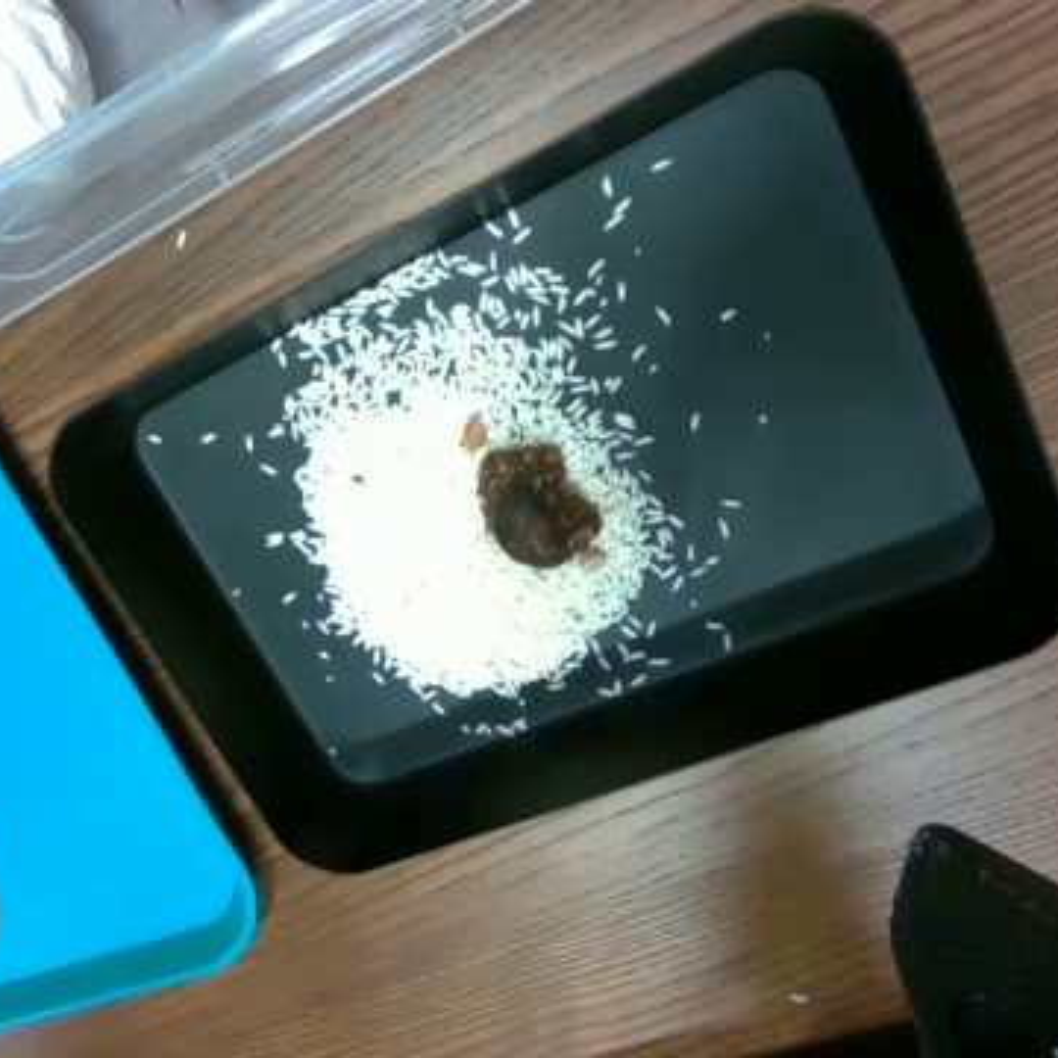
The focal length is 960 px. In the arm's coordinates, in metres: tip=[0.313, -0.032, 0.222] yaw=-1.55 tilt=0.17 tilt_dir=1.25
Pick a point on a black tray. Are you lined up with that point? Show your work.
Black tray: at (897, 577)
Spot straight below the gripper: (553, 378)
Offset right in the image ≈ 0.115 m
Offset up in the image ≈ -0.060 m
Image right, in the arm's axes = (cos(yaw), sin(yaw)) = (cos(-1.55), sin(-1.55)) = (0.021, -1.000)
Image up, in the arm's axes = (-sin(yaw), cos(yaw)) = (1.000, 0.021)
Move = offset right × image right + offset up × image up = 0.115 × (0.021, -1.000) + (-0.060) × (1.000, 0.021) = (-0.058, -0.116) m
New position = tip + move = (0.313, -0.032) + (-0.058, -0.116) = (0.255, -0.148) m
Distance to move = √((-0.058)² + (-0.116)²) = 0.130 m
Lined up (within 0.02 m)? 0.130 ≥ 0.02, so no
